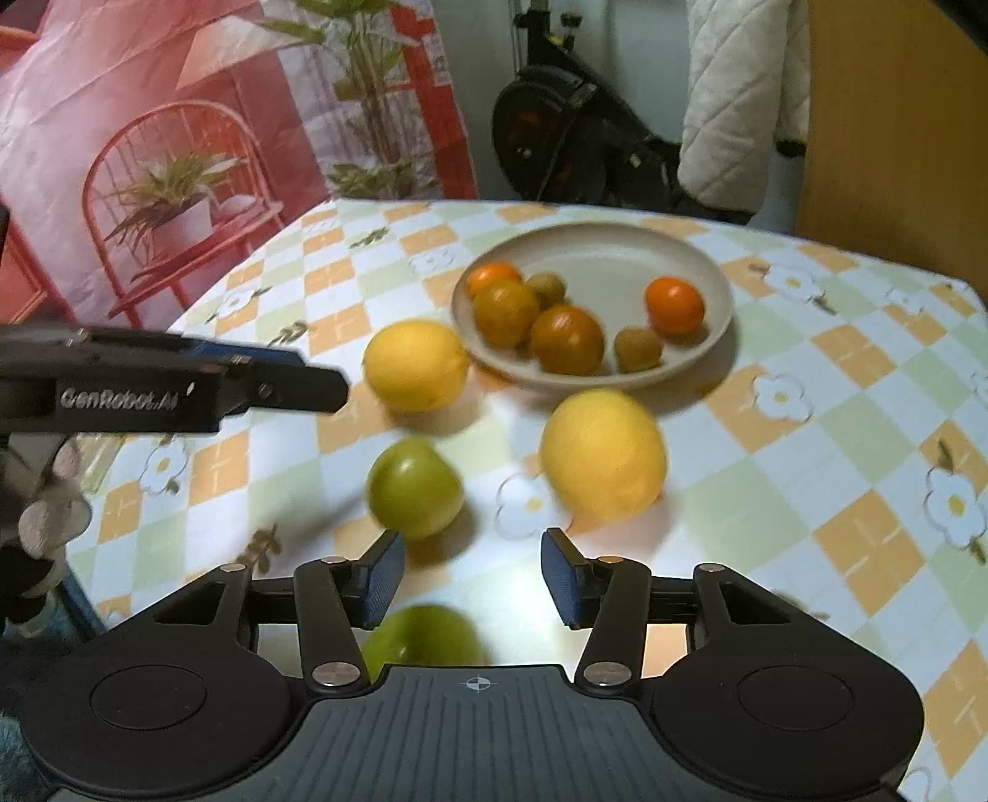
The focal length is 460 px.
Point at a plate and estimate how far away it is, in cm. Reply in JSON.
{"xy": [605, 263], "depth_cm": 34.2}
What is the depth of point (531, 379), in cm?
25.2
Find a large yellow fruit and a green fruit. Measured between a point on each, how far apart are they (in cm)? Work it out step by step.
Large yellow fruit: at (602, 449), depth ≈ 17.9 cm
Green fruit: at (413, 491), depth ≈ 20.2 cm
Difference across the image ≈ 8.0 cm
Depth difference = 20.2 − 17.9 = 2.3 cm
Total distance = √(difference across the image² + depth difference²) = √(8.0² + 2.3²) = 8.3 cm
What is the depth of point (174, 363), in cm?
10.5
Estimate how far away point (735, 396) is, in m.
0.24
